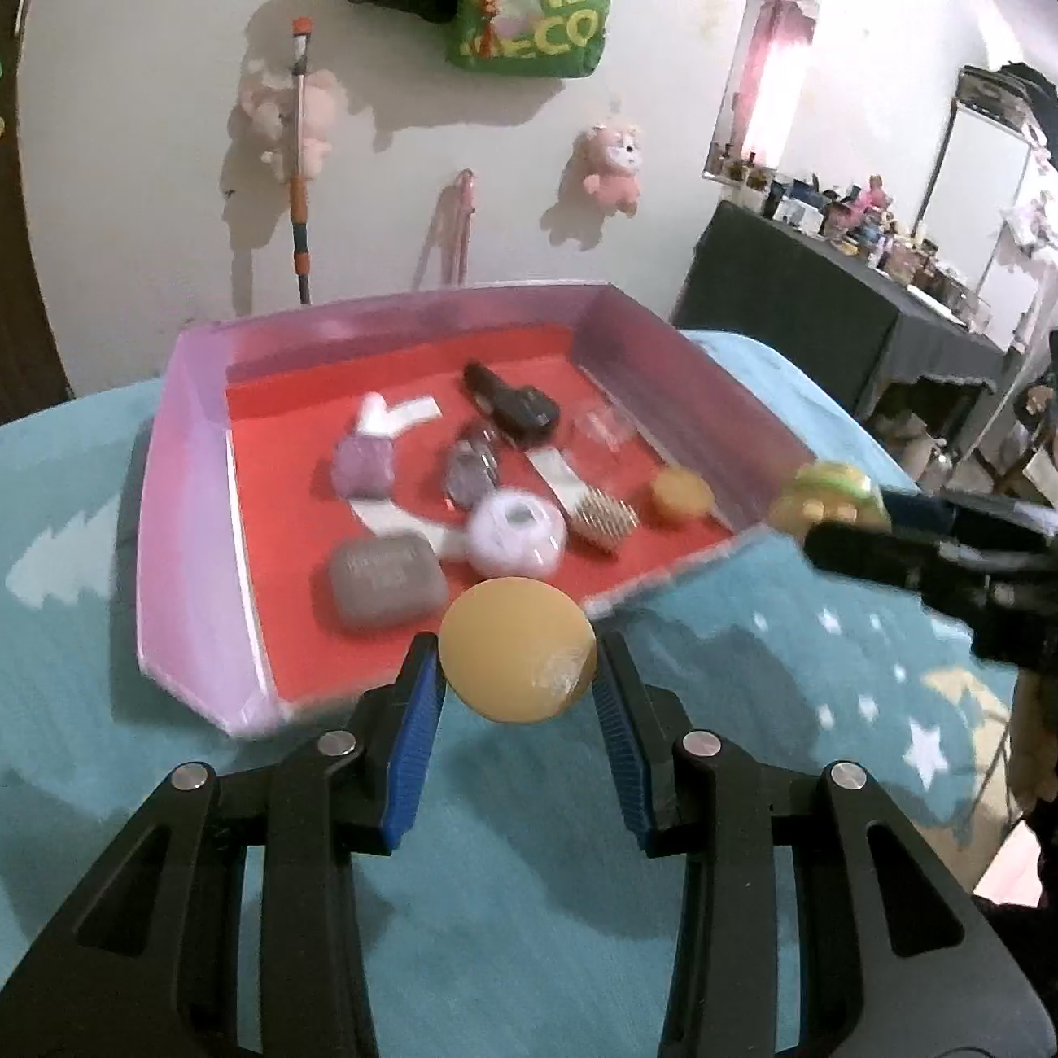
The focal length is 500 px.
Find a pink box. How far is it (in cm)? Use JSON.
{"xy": [191, 505], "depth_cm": 20.3}
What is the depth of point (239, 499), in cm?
24.9
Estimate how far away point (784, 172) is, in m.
1.146
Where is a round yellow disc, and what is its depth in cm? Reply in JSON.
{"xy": [518, 649], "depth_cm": 11.2}
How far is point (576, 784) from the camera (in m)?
0.180
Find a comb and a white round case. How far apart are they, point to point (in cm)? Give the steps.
Comb: at (602, 518), depth ≈ 25.1 cm
White round case: at (517, 534), depth ≈ 22.8 cm
Offset across the image ≈ 4.4 cm
Depth offset = 25.1 - 22.8 = 2.3 cm
Distance = √(offset across the image² + depth offset²) = √(4.4² + 2.3²) = 5.0 cm
